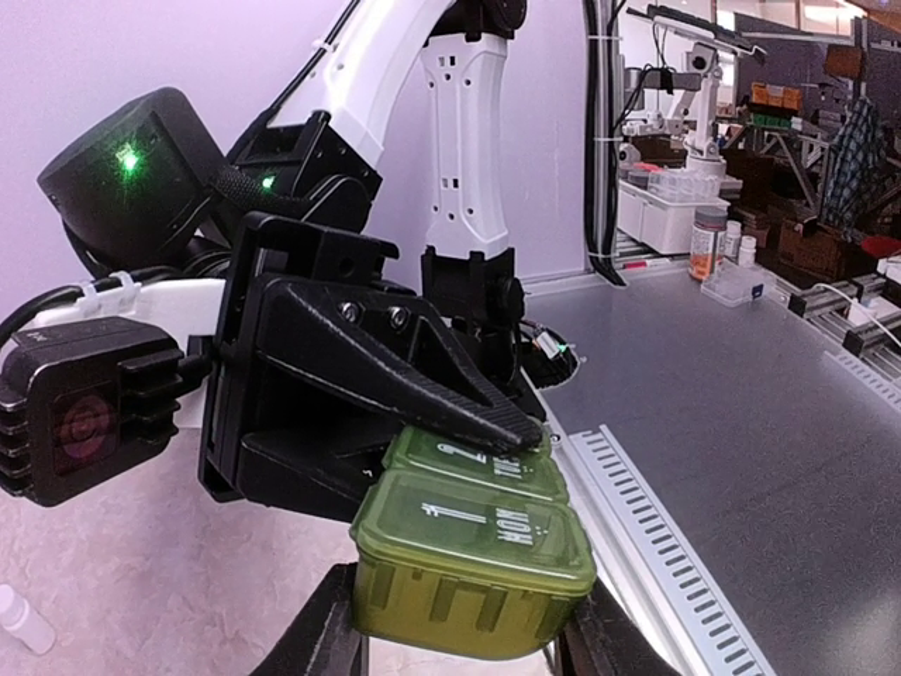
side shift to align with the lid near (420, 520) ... 0.3 inches to the left
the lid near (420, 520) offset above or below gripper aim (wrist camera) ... 0.9 inches up
